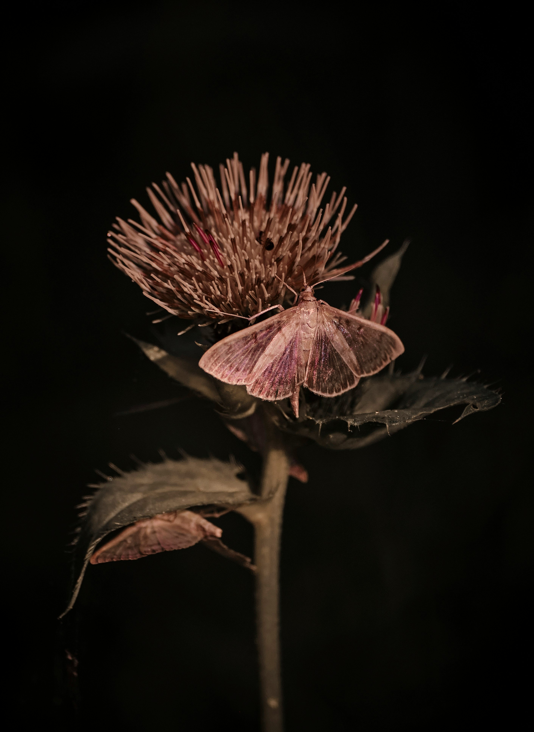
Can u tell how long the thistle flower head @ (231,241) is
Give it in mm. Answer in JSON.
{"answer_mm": 40}
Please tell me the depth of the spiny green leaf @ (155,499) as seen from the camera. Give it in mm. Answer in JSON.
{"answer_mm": 124}
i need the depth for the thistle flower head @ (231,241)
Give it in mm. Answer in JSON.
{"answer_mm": 127}
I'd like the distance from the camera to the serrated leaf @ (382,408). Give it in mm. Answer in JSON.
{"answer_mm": 132}
